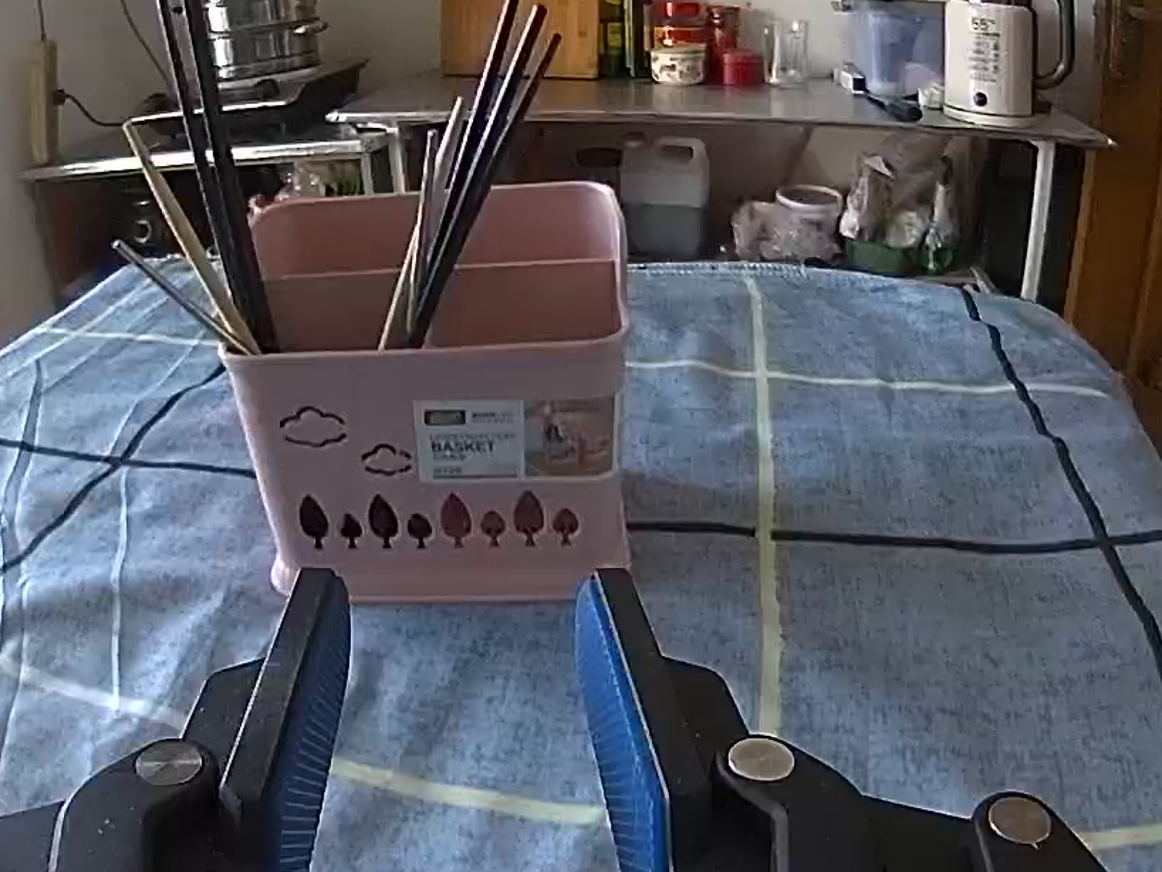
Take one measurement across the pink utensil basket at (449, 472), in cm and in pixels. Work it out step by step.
True span ≈ 13.6 cm
Opposite edges: (237, 397), (620, 390)
Apparent span = sqrt((620 - 237)^2 + (397 - 390)^2) = 383 px
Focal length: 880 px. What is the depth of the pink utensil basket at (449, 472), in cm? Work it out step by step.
Distance = focal length * true span / apparent span = 880 * 13.6 / 383 = 31.2 cm
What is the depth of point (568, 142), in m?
1.578
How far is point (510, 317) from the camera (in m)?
0.333
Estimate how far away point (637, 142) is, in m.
1.520
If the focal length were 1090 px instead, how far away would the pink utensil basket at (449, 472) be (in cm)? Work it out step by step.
Distance = focal length * true span / apparent span = 1090 * 13.6 / 383 = 38.7 cm
